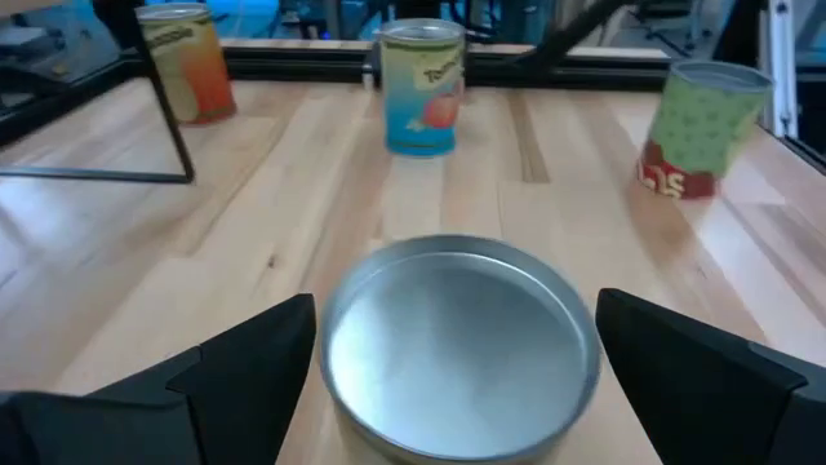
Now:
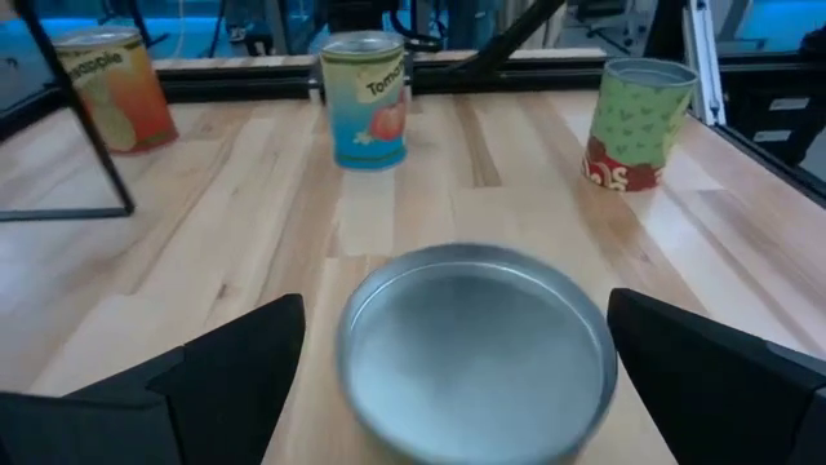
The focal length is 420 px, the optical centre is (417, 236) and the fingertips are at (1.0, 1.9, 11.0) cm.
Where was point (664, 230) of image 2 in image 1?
[720, 242]
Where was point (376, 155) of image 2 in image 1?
[426, 143]
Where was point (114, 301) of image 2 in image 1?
[171, 263]
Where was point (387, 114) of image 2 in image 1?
[441, 103]
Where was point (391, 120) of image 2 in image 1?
[444, 109]
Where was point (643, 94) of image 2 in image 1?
[711, 99]
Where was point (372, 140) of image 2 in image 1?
[423, 127]
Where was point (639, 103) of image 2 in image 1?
[705, 108]
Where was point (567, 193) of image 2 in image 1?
[617, 195]
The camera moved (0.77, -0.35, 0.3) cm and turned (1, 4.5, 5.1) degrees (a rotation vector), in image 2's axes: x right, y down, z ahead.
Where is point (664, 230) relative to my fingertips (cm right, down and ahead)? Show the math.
Match in image 1: (720, 242)
Lens distortion: small
With the camera's turn undone = (720, 242) rotated by (-1, -4.5, -5.1) degrees = (672, 225)
Parallax in x = 672 - 664 = 8 px, too small to triangulate
Depth ≈ 29.3 cm
Right of the camera ≈ 17.4 cm
Down from the camera ≈ -0.4 cm
Offset = (right, down, depth) - fingertips = (17.4, -0.4, 29.3) - (1.0, 1.9, 11.0) = (16.4, -2.3, 18.3) cm
If I closed now, would that point be between the fingertips? no
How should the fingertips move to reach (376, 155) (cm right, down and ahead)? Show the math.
Match in image 1: (426, 143)
Lens distortion: small
With the camera's turn undone = (426, 143) rotated by (-1, -4.5, -5.1) degrees = (385, 151)
Parallax in x = 385 - 376 = 9 px, too small to triangulate
Depth ≈ 36.0 cm
Right of the camera = (x - centre x) × depth / focal length = (376 - 417) × 36.0 / 420 = -3.5 cm
Down from the camera = (y - centre y) × depth / focal length = (155 - 236) × 36.0 / 420 = -6.9 cm
Offset = (right, down, depth) - fingertips = (-3.5, -6.9, 36.0) - (1.0, 1.9, 11.0) = (-4.5, -8.8, 25.0) cm
If I closed now, would that point be between the fingertips? no
